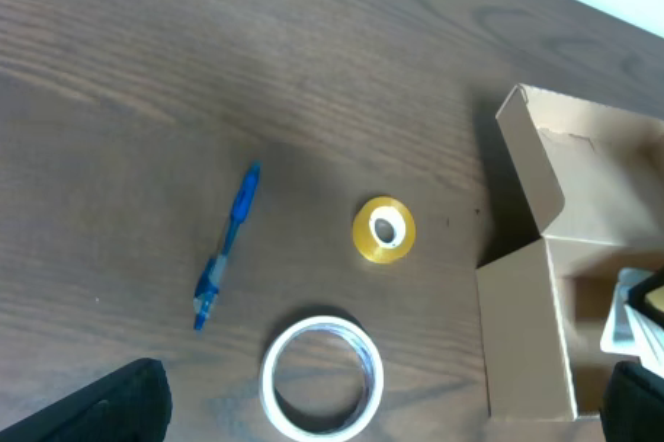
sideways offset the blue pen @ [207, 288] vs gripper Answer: 13.0 cm left.
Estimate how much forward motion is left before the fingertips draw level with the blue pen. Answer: ~22.0 cm.
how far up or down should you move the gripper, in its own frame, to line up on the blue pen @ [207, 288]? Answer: 12.9 cm down.
